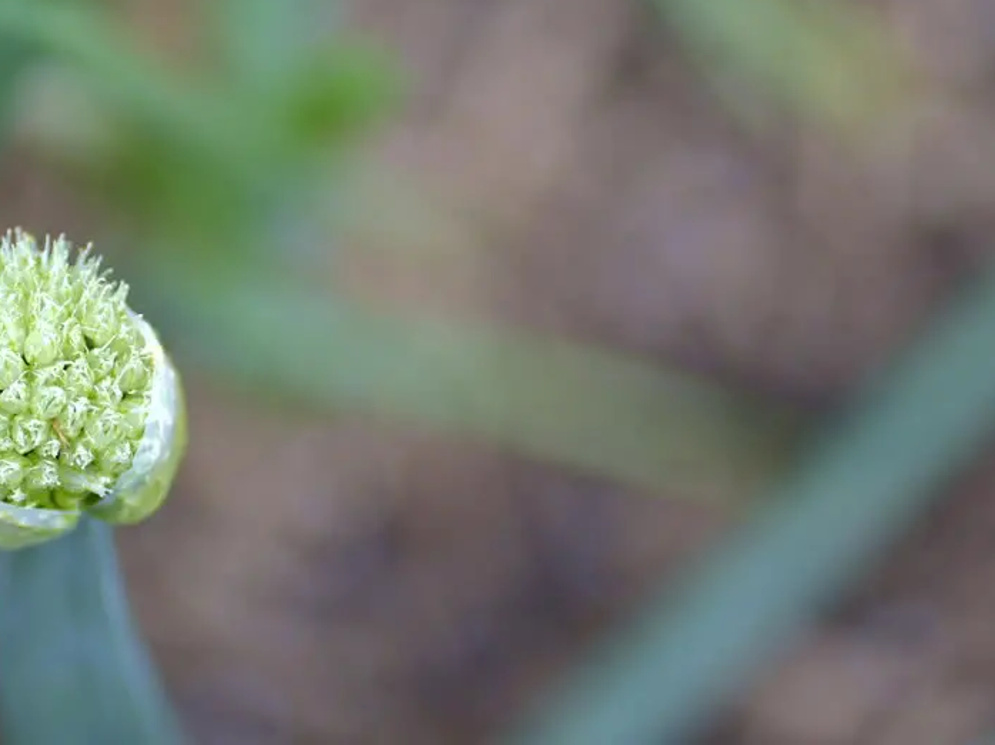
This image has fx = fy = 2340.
- Euclidean distance the spot at pixel (162, 411) to the stem below flower head located at (70, 648): 2.8 centimeters
- d(the spot at pixel (106, 495), the dried sheath at flower base located at (26, 396)): 1.2 centimeters
- the stem below flower head z-depth: 22.0 centimeters
- 3D dist the spot at pixel (17, 575) to the spot at pixel (70, 323): 2.5 centimeters
- camera depth of the dried sheath at flower base: 20.3 centimeters
